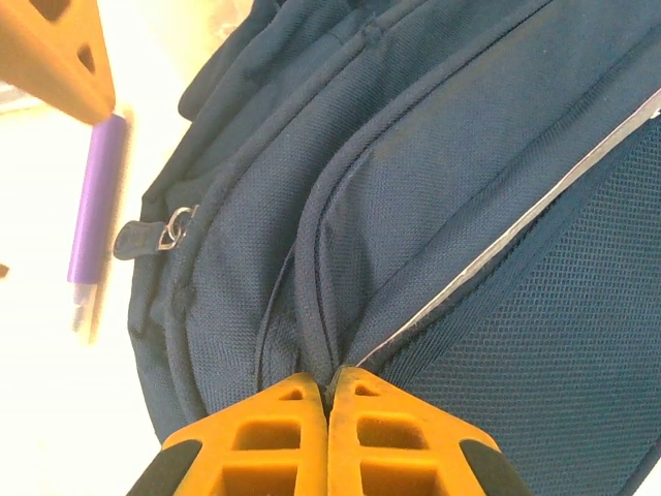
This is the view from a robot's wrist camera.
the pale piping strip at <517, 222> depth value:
4.8 inches
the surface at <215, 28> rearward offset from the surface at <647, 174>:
3.3 inches
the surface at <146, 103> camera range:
9.1 inches
